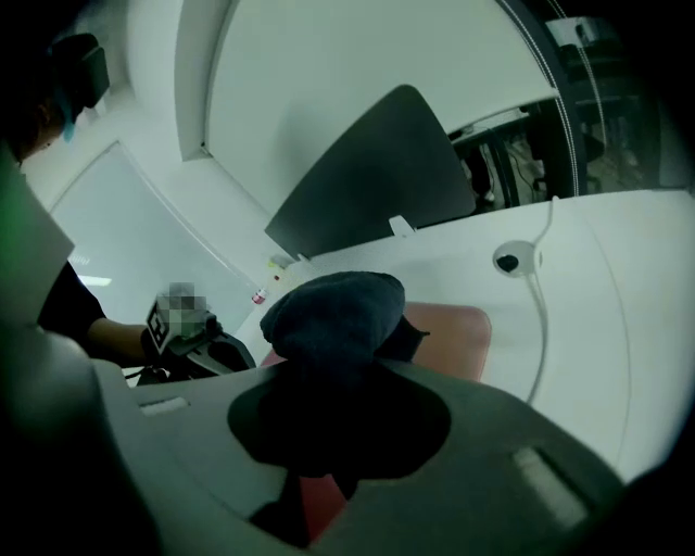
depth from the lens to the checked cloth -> I don't see the checked cloth anywhere in the frame.
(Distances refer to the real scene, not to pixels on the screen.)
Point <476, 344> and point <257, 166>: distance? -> It comes to 102.2 centimetres.
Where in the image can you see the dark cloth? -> <332, 316>
